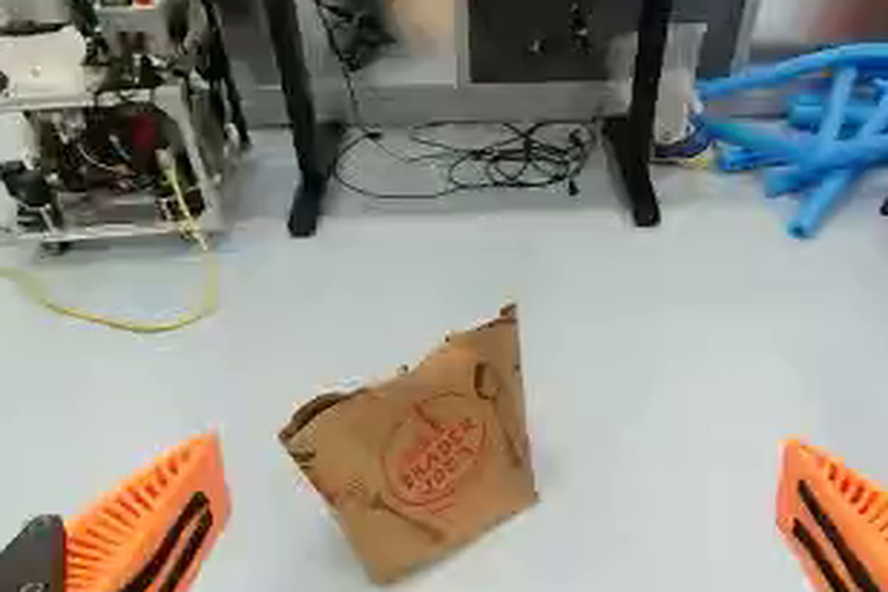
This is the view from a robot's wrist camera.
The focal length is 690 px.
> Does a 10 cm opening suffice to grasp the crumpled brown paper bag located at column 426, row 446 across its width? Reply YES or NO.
NO
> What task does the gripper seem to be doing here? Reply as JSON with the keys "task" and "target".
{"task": "reaching to pick up an item from the floor", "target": "brown paper bag"}
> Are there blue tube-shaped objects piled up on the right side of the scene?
Yes, several blue tubes are piled up on the right.
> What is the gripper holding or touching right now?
The gripper isn't holding or touching anything; its orange fingers are open.
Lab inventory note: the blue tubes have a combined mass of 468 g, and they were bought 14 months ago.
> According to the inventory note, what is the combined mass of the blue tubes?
The note gives the combined mass of the blue tubes as 468 g.
